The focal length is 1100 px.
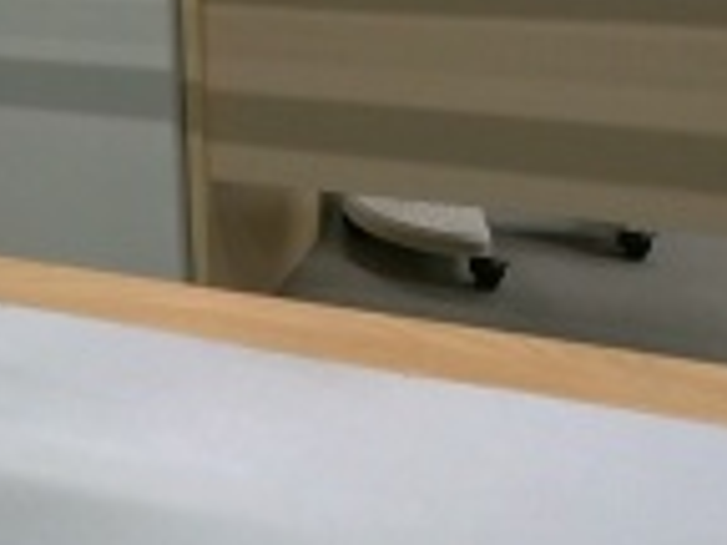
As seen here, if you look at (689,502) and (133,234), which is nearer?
(689,502)

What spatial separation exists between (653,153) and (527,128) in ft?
0.52

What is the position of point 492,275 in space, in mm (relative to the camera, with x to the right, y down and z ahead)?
(228, 8, 2064)

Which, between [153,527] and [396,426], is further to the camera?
[396,426]

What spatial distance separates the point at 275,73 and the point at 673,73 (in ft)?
1.69

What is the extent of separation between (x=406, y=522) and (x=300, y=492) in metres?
0.04

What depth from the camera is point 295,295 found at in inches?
79.32

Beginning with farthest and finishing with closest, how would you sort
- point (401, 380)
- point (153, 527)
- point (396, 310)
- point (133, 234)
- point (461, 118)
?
1. point (396, 310)
2. point (133, 234)
3. point (461, 118)
4. point (401, 380)
5. point (153, 527)

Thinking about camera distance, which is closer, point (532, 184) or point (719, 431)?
point (719, 431)

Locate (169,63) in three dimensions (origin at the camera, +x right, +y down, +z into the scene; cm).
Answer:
(-27.7, -29.5, 155.3)

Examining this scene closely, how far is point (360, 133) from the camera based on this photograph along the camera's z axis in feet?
5.08

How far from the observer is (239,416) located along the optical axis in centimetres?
43.2

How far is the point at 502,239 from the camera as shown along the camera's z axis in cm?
228.6

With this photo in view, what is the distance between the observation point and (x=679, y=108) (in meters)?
1.42

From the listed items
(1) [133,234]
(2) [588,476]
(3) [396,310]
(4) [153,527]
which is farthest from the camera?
(3) [396,310]

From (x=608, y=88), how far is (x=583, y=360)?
958 mm

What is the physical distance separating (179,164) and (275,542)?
1.29 m

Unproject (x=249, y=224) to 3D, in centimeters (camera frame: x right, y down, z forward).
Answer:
(-19.2, -7.8, 182.3)

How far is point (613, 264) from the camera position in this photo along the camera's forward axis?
87.03 inches

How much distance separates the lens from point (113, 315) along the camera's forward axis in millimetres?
560

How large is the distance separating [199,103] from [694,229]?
0.69 m

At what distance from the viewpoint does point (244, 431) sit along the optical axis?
1.381 feet

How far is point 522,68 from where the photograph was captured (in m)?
1.45
